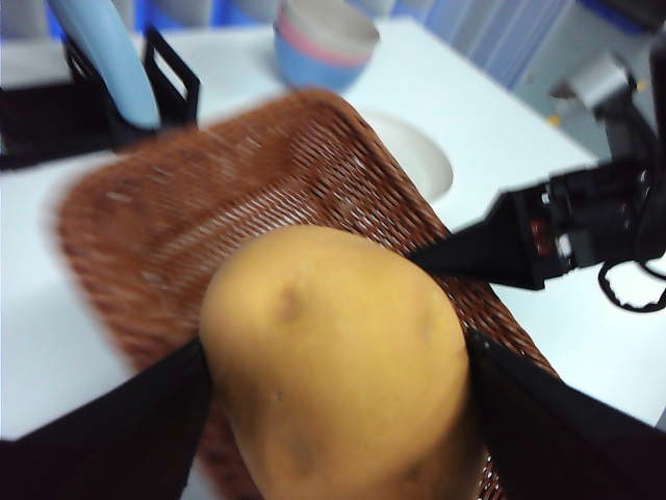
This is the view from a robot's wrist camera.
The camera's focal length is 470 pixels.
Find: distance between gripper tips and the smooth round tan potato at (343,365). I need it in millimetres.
~38 mm
